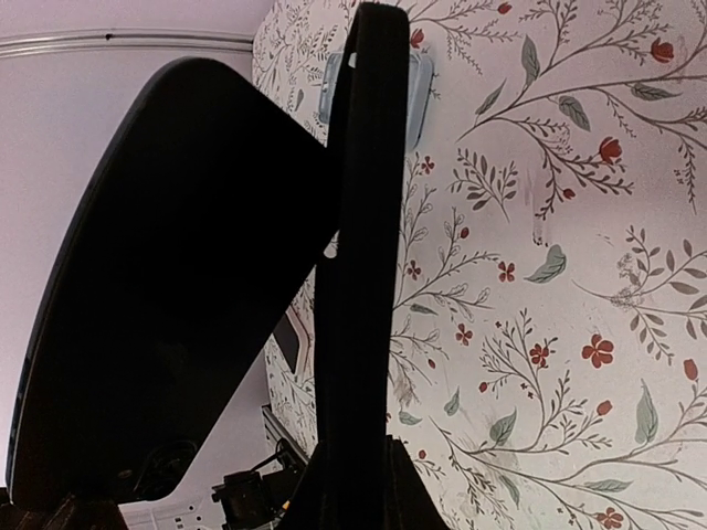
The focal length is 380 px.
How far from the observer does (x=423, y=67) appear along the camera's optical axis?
235 millimetres

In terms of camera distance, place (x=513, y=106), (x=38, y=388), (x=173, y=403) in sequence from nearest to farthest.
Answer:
(x=38, y=388)
(x=173, y=403)
(x=513, y=106)

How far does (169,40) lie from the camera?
1.830 ft

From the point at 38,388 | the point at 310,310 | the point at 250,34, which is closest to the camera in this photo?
the point at 38,388

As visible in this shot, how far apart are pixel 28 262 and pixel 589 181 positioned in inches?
29.53

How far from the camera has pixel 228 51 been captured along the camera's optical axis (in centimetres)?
62.9

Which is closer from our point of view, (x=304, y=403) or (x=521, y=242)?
(x=521, y=242)

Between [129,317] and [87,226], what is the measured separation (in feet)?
0.081

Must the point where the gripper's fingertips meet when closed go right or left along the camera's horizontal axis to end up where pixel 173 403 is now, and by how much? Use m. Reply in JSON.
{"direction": "left", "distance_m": 0.054}

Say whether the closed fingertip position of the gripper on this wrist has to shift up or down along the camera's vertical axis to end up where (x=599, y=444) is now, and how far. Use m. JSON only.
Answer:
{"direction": "down", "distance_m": 0.039}

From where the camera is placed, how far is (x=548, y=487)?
6.80 inches

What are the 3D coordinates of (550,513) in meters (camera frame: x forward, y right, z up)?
(0.169, 0.116, -0.149)

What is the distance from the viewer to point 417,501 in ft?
0.204

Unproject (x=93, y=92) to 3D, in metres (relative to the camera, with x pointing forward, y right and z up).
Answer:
(0.516, -0.471, 0.307)

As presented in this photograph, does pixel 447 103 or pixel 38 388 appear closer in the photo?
pixel 38 388

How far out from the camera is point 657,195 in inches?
4.74

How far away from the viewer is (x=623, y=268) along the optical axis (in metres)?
0.138

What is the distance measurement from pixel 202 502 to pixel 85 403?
1.598 feet

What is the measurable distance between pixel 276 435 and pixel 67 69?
2.596ft

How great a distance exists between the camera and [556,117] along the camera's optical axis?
159 mm

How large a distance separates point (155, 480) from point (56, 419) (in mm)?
52

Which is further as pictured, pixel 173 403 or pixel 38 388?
pixel 173 403

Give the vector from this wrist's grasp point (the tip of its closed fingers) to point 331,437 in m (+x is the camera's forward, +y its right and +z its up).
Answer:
(-0.024, -0.006, 0.018)

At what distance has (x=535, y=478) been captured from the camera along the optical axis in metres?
0.181

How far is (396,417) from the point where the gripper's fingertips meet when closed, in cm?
23.1

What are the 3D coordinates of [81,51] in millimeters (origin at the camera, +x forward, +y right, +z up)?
(489, -505, 391)

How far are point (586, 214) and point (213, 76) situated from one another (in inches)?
6.41
